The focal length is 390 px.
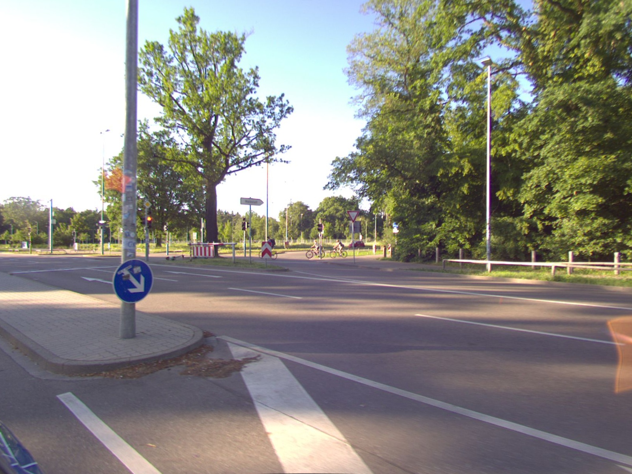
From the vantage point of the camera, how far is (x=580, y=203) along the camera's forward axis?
58.7 feet

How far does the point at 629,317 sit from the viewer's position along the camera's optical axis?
23.4ft

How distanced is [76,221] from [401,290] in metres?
79.3

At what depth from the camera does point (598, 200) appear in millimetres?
17391

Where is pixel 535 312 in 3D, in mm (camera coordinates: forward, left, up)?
(7539, -4155, -1394)

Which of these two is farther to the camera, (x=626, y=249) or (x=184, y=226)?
(x=184, y=226)

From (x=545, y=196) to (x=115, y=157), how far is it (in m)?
71.0

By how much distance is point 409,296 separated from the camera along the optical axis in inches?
391

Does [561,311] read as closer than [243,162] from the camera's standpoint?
Yes

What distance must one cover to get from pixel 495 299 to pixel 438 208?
1594 cm

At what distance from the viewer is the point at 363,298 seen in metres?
9.57

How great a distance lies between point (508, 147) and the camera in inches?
834

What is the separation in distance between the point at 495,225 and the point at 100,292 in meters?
18.2

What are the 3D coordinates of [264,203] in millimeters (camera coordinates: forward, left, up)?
(20336, 2655, 1697)

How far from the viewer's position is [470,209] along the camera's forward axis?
23430 millimetres

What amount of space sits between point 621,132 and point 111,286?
21.8 metres

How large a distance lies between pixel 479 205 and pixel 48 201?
44828mm

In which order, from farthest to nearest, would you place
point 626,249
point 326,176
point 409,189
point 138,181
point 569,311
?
point 138,181 > point 326,176 > point 409,189 > point 626,249 > point 569,311

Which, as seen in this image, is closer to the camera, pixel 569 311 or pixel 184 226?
pixel 569 311

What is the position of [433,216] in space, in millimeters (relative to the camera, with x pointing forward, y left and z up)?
(24565, -7259, 1233)

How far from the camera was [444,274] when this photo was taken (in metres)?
16.7

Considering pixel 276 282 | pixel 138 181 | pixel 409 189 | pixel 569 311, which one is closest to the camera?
pixel 569 311

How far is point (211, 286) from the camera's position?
12.0 metres
